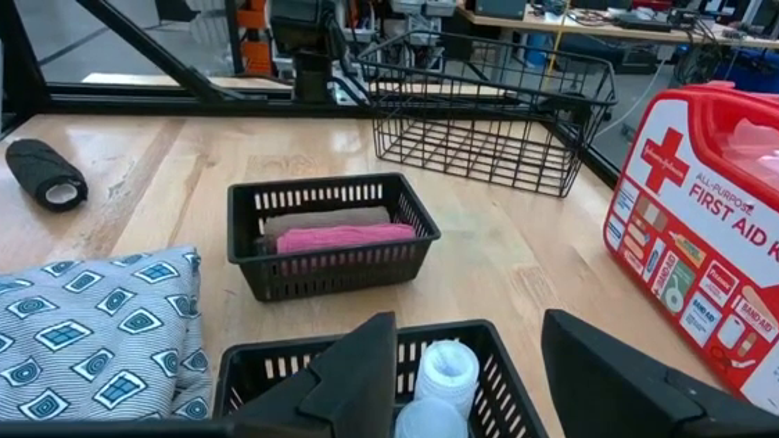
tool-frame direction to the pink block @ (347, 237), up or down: Down.
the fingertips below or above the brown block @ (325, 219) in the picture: Below.
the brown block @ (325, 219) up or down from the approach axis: Down.
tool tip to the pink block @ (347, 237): 25.4 cm.
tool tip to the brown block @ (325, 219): 30.1 cm.
